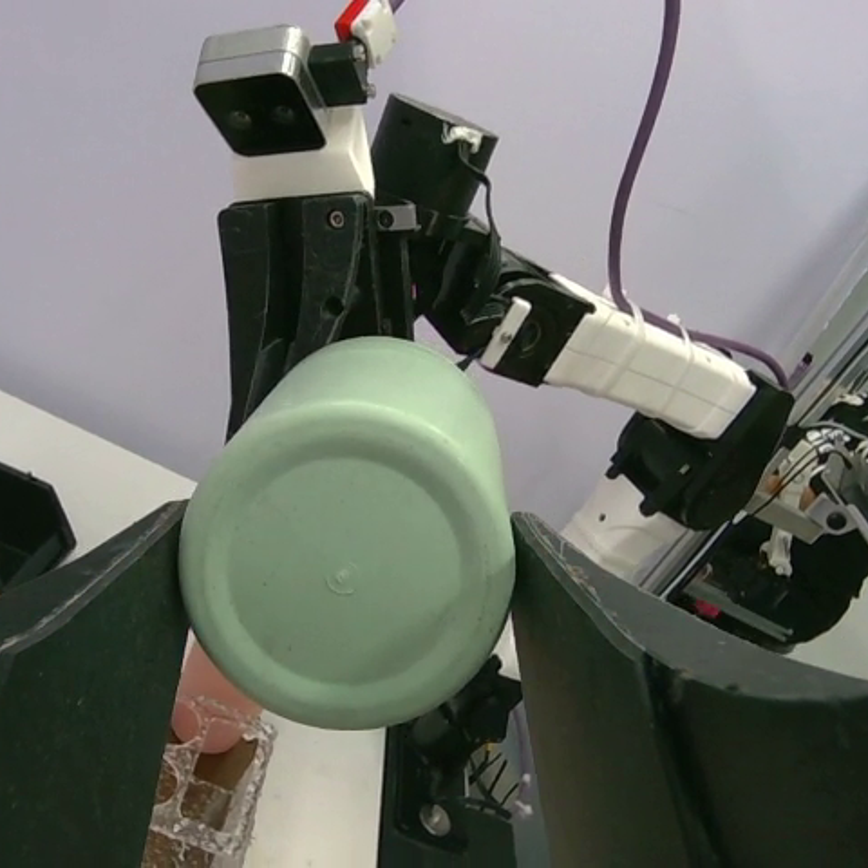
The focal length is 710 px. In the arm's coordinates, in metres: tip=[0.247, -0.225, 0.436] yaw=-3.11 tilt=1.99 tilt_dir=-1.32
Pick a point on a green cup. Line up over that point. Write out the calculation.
Green cup: pixel (348, 547)
Where the gripper would land: (350, 523)
Offset right in the picture: about -0.004 m
Offset up in the picture: about -0.026 m
Picture right, in the arm's axes = (cos(yaw), sin(yaw)) = (cos(-3.11), sin(-3.11)) = (-1.000, -0.032)
Picture up, in the arm's axes = (-sin(yaw), cos(yaw)) = (0.032, -1.000)
Move = offset right * picture right + offset up * picture up = -0.004 * (-1.000, -0.032) + (-0.026) * (0.032, -1.000) = (0.003, 0.026) m
Target = tip + move = (0.247, -0.225) + (0.003, 0.026) = (0.250, -0.199) m
Distance to move = sqrt(0.003^2 + 0.026^2) = 0.026 m
Lined up already (within 0.02 m)? 0.026 >= 0.02, so no
